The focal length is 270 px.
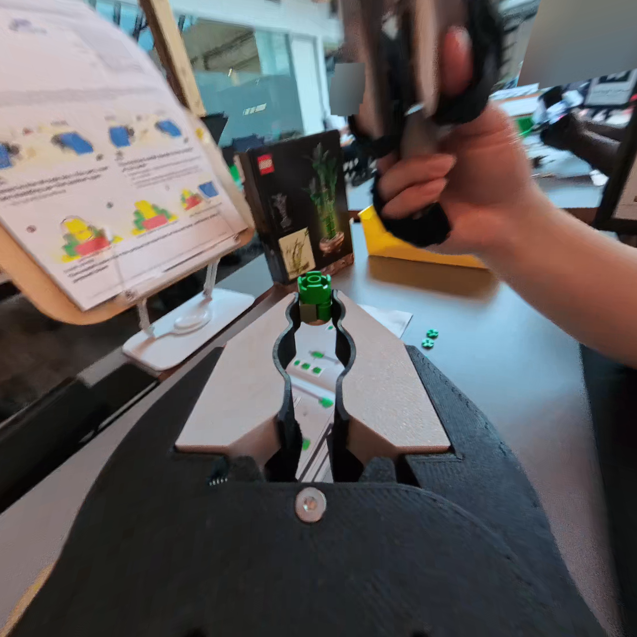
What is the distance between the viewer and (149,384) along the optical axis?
41.3 centimetres

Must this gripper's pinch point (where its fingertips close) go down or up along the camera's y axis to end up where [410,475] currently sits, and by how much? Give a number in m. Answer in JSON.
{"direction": "down", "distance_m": 0.049}

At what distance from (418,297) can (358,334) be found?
1.358ft

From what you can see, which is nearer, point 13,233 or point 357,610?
point 357,610

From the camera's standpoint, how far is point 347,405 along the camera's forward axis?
2.90 inches

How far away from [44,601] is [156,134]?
51.9 centimetres

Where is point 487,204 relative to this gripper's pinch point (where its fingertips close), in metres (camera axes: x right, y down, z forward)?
(0.116, -0.063, 0.029)

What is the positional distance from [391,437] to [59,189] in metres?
0.454

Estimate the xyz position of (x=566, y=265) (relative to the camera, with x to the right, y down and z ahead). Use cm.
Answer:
(17.8, -3.8, 19.2)

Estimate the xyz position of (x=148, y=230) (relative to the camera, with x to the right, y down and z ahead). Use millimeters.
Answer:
(-244, -126, 384)

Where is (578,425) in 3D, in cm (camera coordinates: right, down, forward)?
(25.3, 10.4, 26.0)

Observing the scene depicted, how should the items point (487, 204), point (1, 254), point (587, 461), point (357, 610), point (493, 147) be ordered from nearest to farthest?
point (357, 610), point (493, 147), point (487, 204), point (587, 461), point (1, 254)

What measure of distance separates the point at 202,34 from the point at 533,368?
578.8cm

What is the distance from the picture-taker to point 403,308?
459 mm

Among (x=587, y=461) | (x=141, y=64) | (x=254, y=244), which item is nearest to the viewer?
(x=587, y=461)

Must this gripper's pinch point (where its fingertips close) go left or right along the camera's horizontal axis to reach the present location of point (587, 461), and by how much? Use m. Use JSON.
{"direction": "right", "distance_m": 0.237}

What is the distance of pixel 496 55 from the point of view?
0.474ft

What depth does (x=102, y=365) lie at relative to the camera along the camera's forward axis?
0.473 m

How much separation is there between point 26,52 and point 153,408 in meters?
0.515

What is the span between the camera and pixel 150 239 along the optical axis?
384mm

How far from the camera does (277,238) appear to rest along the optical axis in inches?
19.23

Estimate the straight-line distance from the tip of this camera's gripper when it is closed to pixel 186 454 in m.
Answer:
0.105

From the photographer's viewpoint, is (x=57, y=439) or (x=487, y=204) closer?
(x=487, y=204)

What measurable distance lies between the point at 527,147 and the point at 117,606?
68.15 inches

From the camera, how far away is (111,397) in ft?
1.324

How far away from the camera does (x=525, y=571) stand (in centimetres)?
4.3

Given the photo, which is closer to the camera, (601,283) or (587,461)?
(601,283)
